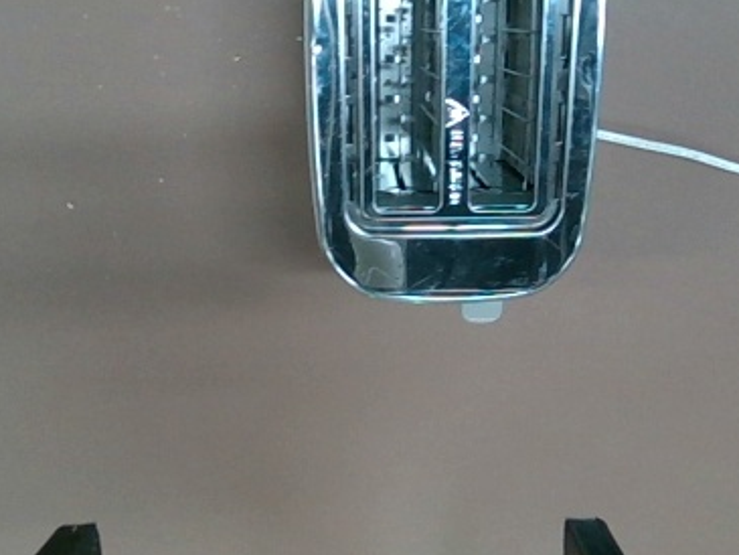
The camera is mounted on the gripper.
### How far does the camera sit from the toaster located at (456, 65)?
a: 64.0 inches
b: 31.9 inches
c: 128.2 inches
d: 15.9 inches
d

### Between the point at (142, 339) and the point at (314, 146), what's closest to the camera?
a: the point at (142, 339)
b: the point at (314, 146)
b

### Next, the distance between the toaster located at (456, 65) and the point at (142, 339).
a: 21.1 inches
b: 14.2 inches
b

